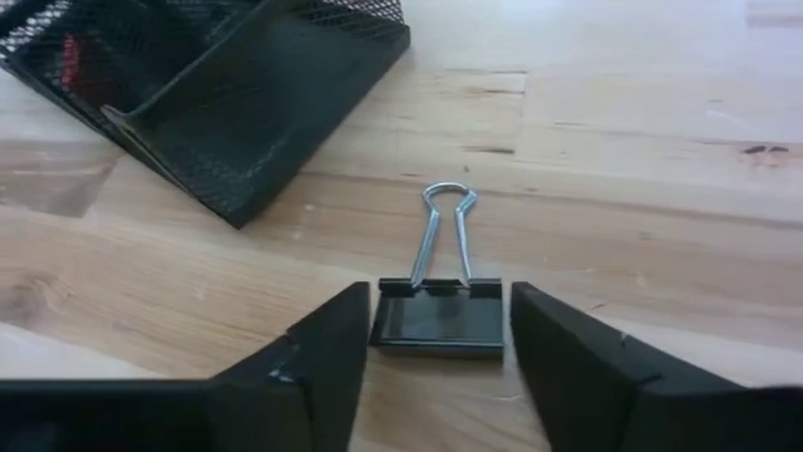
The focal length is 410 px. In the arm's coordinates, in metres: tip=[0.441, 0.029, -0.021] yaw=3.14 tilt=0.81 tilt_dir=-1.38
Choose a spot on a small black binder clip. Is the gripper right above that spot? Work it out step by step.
Small black binder clip: pixel (438, 313)
Spot straight below the gripper: (443, 297)
Gap right in the image ≈ -0.001 m
Gap up in the image ≈ -0.004 m
Image right, in the arm's axes = (cos(yaw), sin(yaw)) = (cos(3.14), sin(3.14)) = (-1.000, 0.002)
Image up, in the arm's axes = (-sin(yaw), cos(yaw)) = (-0.002, -1.000)
Move = gap right × image right + gap up × image up = -0.001 × (-1.000, 0.002) + (-0.004) × (-0.002, -1.000) = (0.001, 0.004) m
Target = tip + move = (0.441, 0.029) + (0.001, 0.004) = (0.442, 0.033) m
Length of the move = √(0.001² + 0.004²) = 0.004 m
Lined up (within 0.02 m)? 0.004 < 0.02, so yes
